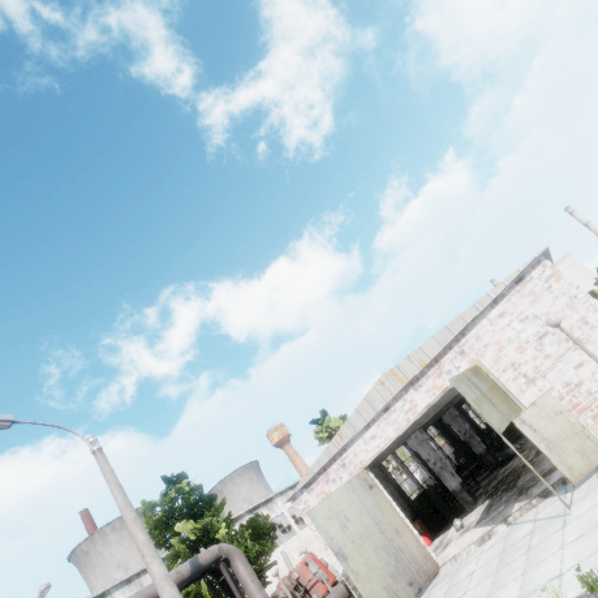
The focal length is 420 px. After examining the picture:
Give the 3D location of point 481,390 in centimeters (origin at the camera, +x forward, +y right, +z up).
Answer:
(1090, 506, -253)

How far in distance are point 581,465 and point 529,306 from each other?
4443mm

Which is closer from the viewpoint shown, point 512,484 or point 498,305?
point 498,305

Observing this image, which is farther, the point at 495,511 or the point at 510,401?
the point at 495,511

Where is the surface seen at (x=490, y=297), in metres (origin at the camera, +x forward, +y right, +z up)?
(12.00, 5.80, 0.02)

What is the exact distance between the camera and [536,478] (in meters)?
13.0

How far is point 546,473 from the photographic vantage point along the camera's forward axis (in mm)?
12567

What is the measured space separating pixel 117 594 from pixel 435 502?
80.4ft

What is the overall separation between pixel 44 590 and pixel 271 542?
519 inches

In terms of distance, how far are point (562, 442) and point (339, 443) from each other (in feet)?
23.9

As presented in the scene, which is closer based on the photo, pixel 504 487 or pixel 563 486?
pixel 563 486

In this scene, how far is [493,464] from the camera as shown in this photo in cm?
2202

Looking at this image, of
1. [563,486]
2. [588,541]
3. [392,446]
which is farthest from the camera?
[392,446]

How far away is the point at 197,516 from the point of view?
17518mm

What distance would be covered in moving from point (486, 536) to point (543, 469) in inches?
133

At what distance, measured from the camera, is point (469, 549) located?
39.4ft

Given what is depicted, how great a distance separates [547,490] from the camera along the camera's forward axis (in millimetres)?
10953

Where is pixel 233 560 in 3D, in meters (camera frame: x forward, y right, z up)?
(14.88, -2.28, -9.50)

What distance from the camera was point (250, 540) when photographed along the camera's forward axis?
17.2 metres

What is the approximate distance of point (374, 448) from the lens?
14.1 m

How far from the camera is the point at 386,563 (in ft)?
39.8

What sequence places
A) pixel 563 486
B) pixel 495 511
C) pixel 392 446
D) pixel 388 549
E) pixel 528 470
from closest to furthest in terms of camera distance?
pixel 563 486, pixel 388 549, pixel 495 511, pixel 528 470, pixel 392 446

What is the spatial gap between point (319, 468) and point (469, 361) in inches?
268
